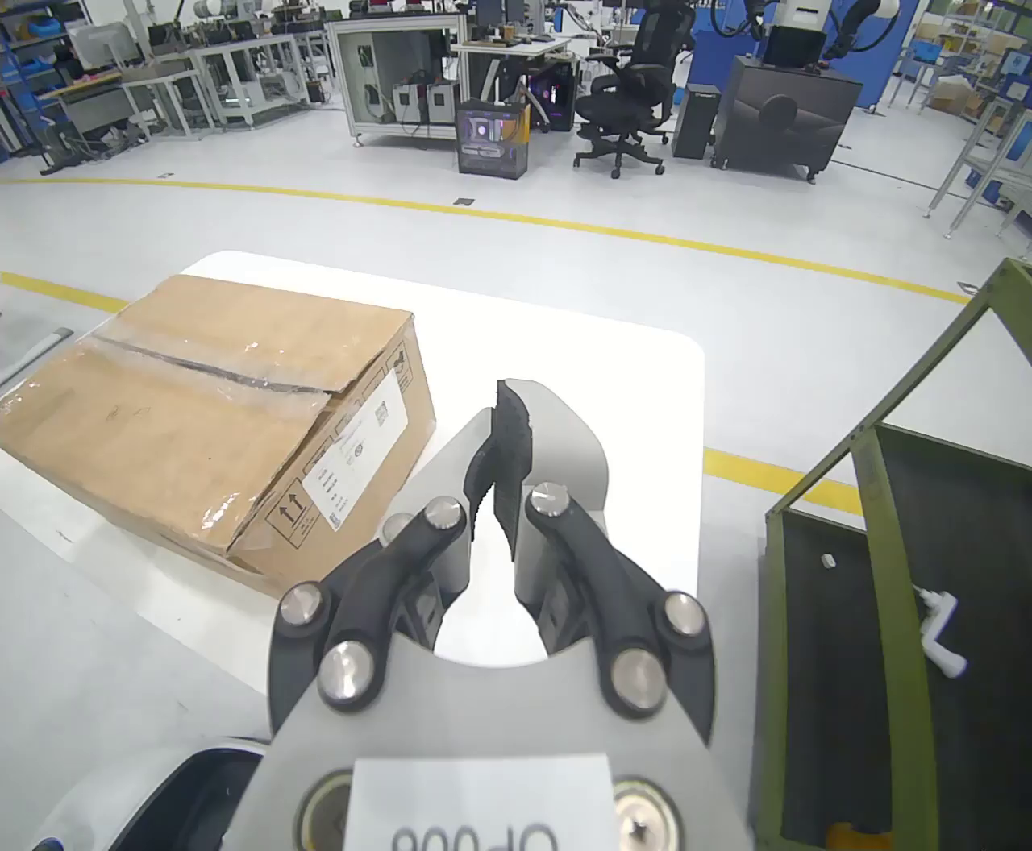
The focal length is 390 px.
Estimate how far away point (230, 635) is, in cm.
33.6
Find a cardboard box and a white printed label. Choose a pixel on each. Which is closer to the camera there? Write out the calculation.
Cardboard box: pixel (242, 426), depth ≈ 27.7 cm
White printed label: pixel (349, 465), depth ≈ 32.4 cm
Depths: 27.7 < 32.4
Answer: cardboard box
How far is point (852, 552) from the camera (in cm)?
85.2
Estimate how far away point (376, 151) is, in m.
3.103
